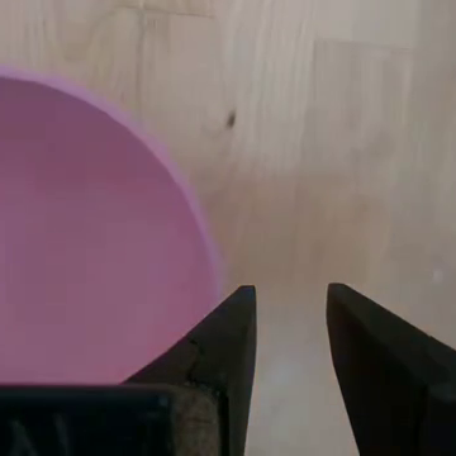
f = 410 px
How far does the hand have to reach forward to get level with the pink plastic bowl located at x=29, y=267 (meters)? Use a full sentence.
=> The fingertips would come level with the pink plastic bowl located at x=29, y=267 after a forward move of 0.078 m.
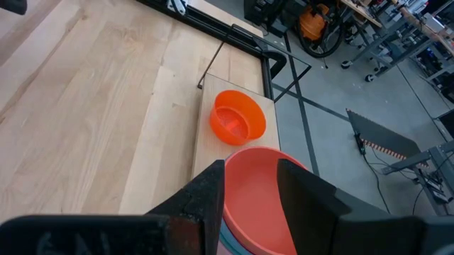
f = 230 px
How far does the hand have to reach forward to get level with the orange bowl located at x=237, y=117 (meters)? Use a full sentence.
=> The fingertips would come level with the orange bowl located at x=237, y=117 after a forward move of 0.382 m.
